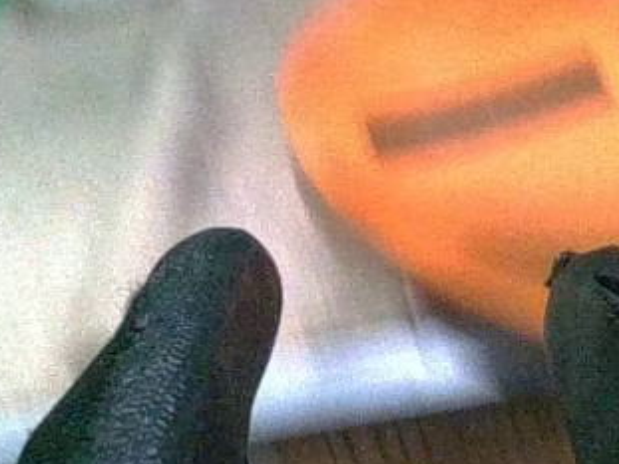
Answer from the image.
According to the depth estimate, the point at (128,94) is 13 inches from the camera.
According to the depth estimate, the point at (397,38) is 11 inches from the camera.
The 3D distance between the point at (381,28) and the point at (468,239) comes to 4 inches.
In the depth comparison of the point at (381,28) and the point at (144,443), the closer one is the point at (144,443).
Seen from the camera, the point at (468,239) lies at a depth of 9 inches.
